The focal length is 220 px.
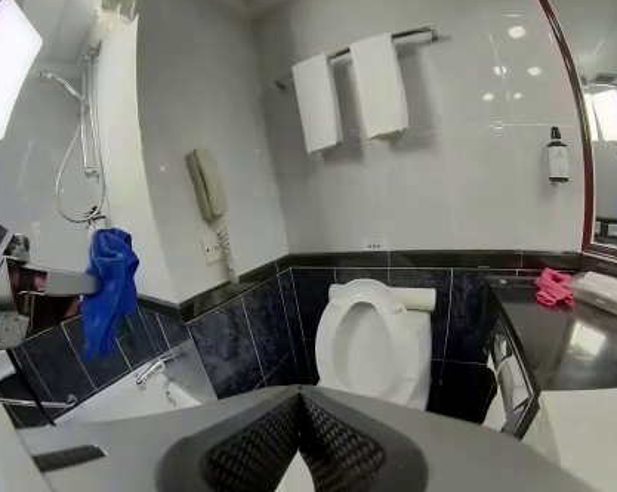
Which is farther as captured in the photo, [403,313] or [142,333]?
[142,333]

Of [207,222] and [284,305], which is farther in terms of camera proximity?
[284,305]

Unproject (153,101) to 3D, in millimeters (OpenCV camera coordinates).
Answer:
(-435, -427, 510)

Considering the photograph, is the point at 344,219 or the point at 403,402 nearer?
the point at 403,402

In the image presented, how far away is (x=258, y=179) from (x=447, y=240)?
0.747m

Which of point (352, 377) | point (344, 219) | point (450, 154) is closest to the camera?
point (450, 154)

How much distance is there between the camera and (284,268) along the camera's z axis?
1012mm

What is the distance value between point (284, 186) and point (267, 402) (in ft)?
3.137

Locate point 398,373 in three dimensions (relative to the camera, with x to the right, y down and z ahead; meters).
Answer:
(0.280, 0.383, 0.589)

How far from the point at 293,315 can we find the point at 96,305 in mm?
909

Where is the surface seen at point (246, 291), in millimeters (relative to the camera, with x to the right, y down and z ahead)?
(-231, 168, 795)

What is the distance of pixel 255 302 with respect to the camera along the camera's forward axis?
0.835 metres

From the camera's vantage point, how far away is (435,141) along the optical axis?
65.5 centimetres

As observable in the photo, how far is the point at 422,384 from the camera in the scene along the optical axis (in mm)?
653

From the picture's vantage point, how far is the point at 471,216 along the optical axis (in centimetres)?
64.8

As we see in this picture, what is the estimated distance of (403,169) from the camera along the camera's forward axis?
0.728m

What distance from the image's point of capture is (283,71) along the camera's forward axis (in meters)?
0.845

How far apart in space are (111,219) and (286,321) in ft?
2.913

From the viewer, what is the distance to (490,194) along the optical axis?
0.602 metres

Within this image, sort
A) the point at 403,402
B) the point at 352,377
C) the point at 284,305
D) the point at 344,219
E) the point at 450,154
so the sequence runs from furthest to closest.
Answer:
the point at 284,305, the point at 344,219, the point at 352,377, the point at 450,154, the point at 403,402

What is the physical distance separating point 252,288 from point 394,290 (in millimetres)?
542

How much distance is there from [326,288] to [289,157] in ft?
1.966

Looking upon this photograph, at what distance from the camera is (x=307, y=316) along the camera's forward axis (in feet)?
3.544
